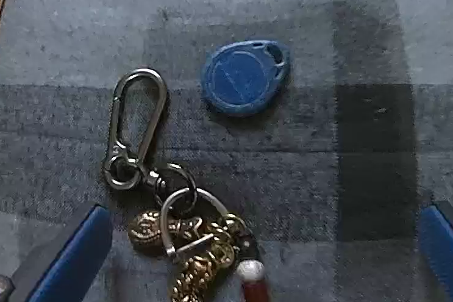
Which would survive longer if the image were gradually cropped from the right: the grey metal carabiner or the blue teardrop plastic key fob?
The grey metal carabiner.
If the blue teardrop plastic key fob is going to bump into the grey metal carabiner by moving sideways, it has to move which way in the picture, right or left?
Left.
